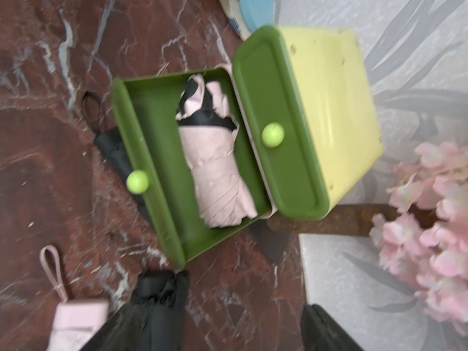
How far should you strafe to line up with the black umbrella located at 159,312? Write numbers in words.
Left by eight centimetres
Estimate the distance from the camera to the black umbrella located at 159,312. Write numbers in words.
Twenty-nine centimetres
